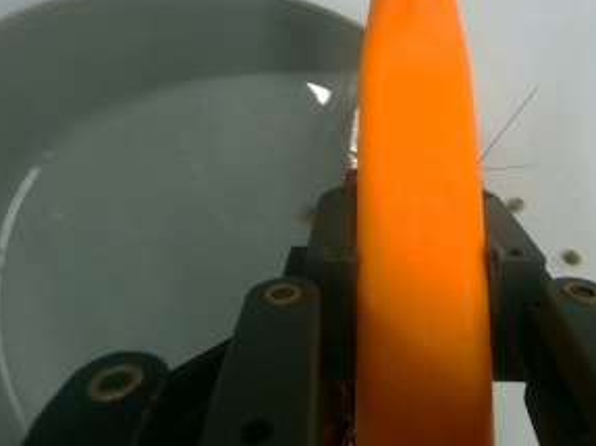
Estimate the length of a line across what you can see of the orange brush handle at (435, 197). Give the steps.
Real span ~ 2.2 cm
Edge pixels: (360, 197), (480, 197)
Apparent span = 480 - 360 = 120 px
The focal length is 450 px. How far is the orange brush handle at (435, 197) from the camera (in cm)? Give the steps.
Distance from the camera = focal length * real span / apparent span = 450 * 2.2 / 120 = 8.3 cm
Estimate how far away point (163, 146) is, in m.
0.165
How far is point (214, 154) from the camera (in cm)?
16.3
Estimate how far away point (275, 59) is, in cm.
17.4
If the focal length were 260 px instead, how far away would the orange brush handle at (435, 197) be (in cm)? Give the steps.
Distance from the camera = focal length * real span / apparent span = 260 * 2.2 / 120 = 4.8 cm
